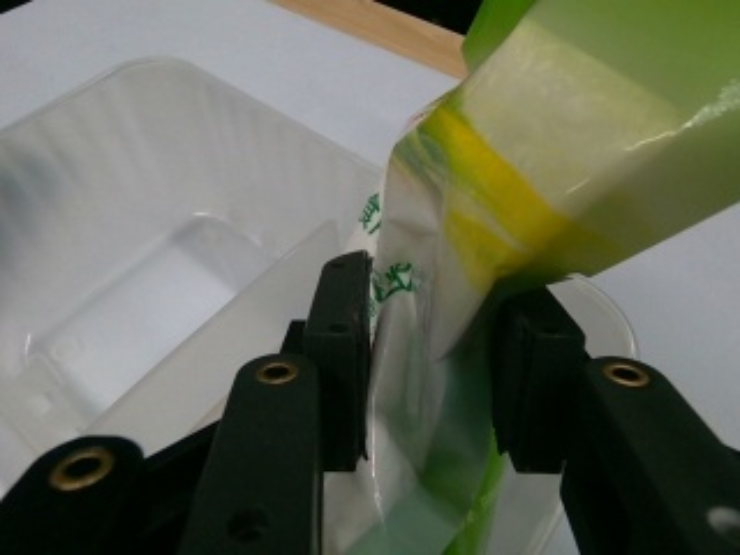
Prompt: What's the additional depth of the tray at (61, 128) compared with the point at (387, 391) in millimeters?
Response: 126 mm.

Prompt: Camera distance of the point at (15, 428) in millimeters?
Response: 168 mm.

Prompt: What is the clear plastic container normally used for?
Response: holding or storing things

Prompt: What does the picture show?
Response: A black gripper holds a shiny green, yellow and white plastic package over a clear plastic container on a white surface.

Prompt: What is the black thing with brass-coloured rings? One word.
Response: gripper

